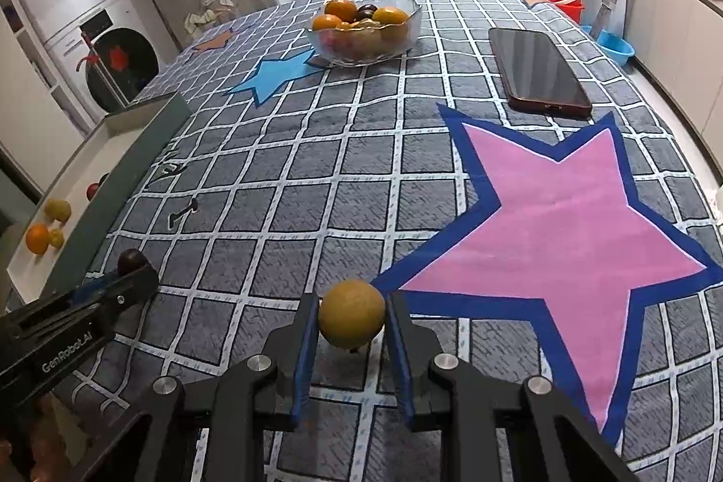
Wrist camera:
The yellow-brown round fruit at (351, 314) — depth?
Somewhere near 0.106 meters.

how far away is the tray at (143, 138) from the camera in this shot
0.263 meters, roughly.

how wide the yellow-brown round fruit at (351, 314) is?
About 0.026 meters, judging by the image.

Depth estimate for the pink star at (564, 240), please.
0.141 meters or so.

